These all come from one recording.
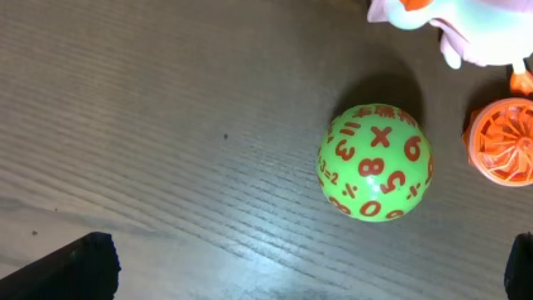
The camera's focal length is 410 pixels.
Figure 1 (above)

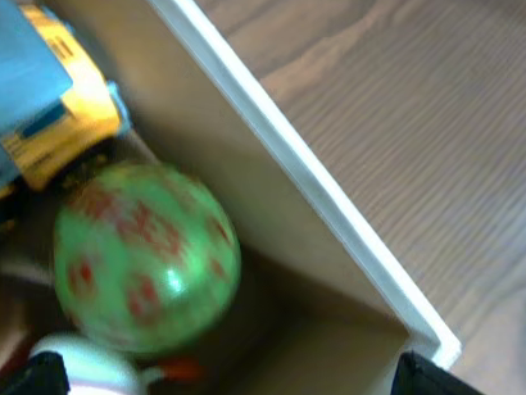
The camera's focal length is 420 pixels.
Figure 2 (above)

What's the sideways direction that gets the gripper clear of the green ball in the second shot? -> right
